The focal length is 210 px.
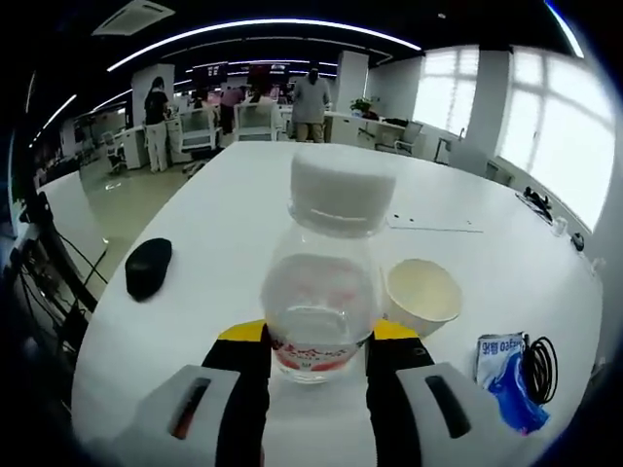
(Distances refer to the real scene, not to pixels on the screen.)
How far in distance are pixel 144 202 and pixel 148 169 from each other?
1.355 m

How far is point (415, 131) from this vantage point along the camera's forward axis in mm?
2599

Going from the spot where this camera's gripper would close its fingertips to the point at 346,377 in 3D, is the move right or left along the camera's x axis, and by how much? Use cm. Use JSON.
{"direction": "right", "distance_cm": 2.8}

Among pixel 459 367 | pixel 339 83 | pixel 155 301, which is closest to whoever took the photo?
pixel 459 367

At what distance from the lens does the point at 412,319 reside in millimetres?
125

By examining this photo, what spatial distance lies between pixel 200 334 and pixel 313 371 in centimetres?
13.7

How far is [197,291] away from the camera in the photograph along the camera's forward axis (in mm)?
203

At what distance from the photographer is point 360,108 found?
3023 mm

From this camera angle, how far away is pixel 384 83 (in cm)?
464.2

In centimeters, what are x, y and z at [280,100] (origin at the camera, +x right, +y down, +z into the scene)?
(-54.5, -194.0, 258.3)

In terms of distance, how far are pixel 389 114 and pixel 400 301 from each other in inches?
223.94

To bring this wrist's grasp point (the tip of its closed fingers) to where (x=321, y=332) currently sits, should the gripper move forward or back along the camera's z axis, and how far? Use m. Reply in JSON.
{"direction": "back", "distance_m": 0.047}

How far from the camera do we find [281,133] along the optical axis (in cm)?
234.5

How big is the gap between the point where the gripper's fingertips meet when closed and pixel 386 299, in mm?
57

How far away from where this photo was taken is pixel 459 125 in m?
2.465

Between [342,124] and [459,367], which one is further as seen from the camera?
[342,124]

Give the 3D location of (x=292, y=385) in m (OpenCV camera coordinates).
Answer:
(-0.021, 0.133, 0.139)

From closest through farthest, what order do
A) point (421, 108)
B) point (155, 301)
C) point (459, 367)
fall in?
1. point (459, 367)
2. point (155, 301)
3. point (421, 108)

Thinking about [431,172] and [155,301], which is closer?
[155,301]

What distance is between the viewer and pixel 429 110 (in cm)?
317.5

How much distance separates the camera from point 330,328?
7.8cm

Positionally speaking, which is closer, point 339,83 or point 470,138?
point 470,138

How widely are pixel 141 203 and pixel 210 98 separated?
4.901ft

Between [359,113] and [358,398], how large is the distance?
367.7 centimetres

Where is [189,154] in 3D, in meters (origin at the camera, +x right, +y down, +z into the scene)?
(-1.925, -1.153, 2.494)

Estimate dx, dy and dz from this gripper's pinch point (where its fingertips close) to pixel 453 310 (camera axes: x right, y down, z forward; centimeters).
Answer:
(10.9, 1.2, 0.2)

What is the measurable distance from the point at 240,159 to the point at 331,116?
8.195ft
